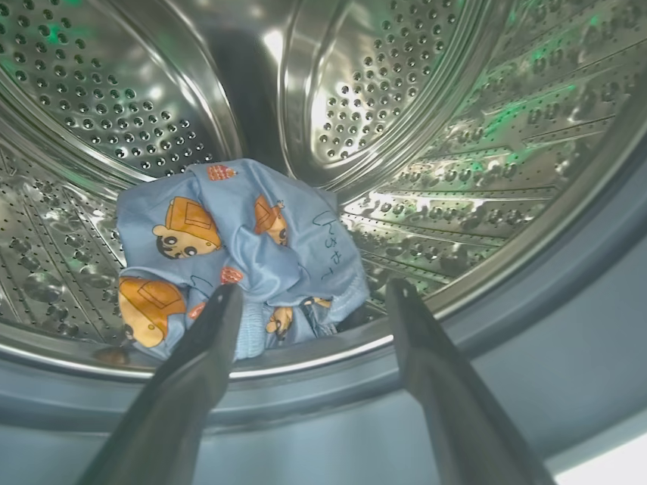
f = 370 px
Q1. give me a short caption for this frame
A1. Gripper reaching into a washing machine drum

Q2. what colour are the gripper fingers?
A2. dark grey

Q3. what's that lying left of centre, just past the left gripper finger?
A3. a crumpled piece of printed fabric

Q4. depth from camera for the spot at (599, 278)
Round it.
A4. 15 cm

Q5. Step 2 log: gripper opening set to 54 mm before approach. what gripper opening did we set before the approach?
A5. The gripper opening was set to 54 mm.

